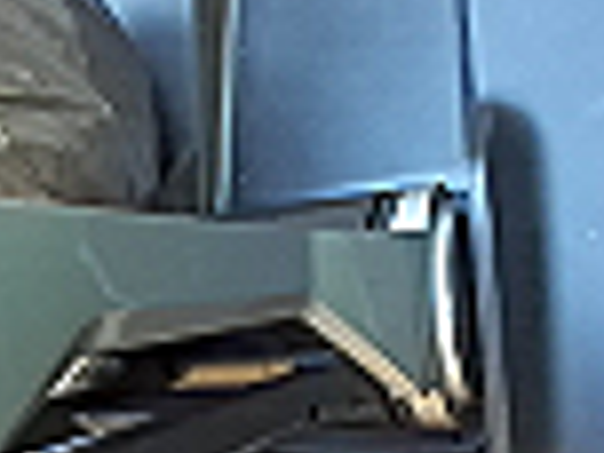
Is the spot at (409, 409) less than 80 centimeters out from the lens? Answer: yes
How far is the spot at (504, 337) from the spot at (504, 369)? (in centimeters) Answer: Straight line: 1.7 centimeters.
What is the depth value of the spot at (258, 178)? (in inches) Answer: The camera is 18.3 inches from the spot at (258, 178).
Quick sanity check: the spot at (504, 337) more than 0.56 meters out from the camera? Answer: no
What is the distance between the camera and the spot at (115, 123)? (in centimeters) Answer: It's about 35.6 centimeters away.
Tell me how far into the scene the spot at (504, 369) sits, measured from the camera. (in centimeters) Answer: The camera is 36.4 centimeters from the spot at (504, 369).
